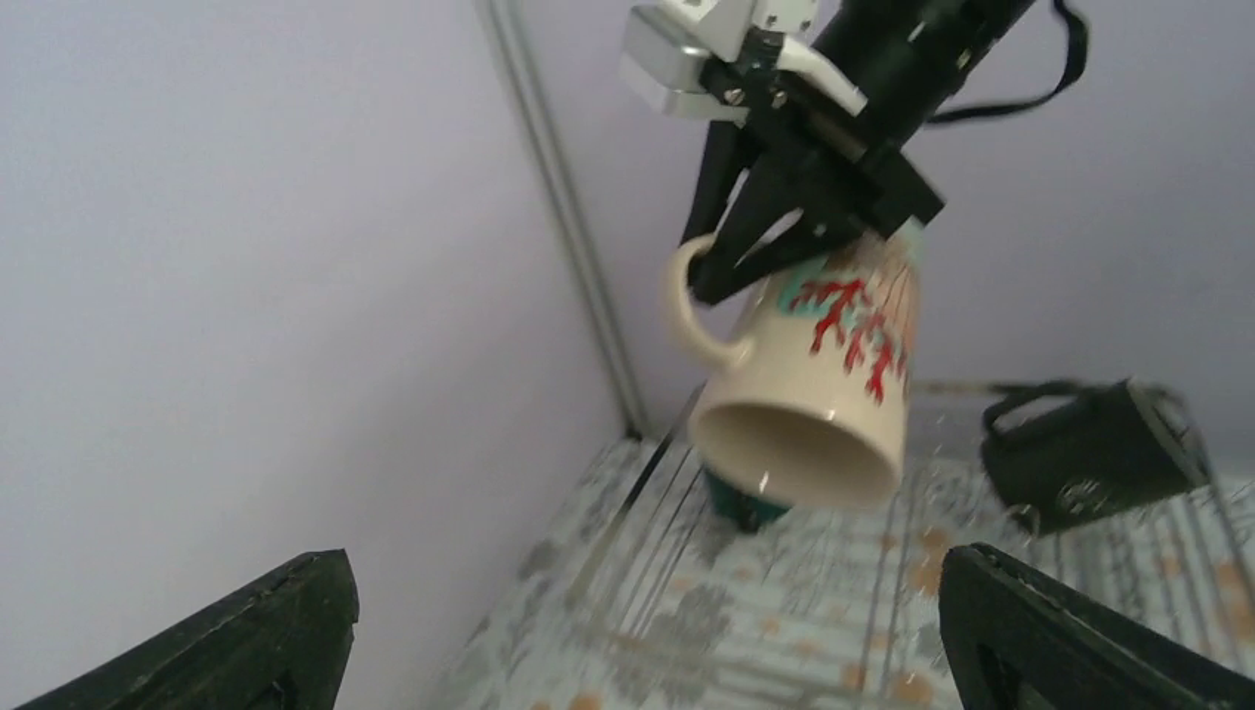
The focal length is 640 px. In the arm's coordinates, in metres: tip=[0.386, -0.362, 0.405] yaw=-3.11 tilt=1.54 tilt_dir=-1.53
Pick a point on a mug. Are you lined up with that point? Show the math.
Mug: pixel (817, 373)
Going straight down, the gripper lands: below the picture
Offset right in the picture ≈ 0.053 m
Offset up in the picture ≈ 0.153 m
Picture right, in the arm's axes = (cos(yaw), sin(yaw)) = (cos(-3.11), sin(-3.11)) = (-1.000, -0.032)
Picture up, in the arm's axes = (-sin(yaw), cos(yaw)) = (0.032, -1.000)
Move = offset right × picture right + offset up × picture up = 0.053 × (-1.000, -0.032) + 0.153 × (0.032, -1.000) = (-0.048, -0.155) m
New position = tip + move = (0.386, -0.362) + (-0.048, -0.155) = (0.338, -0.517) m
Length of the move = √((-0.048)² + (-0.155)²) = 0.162 m
Lined up (within 0.02 m)? 0.162 ≥ 0.02, so no
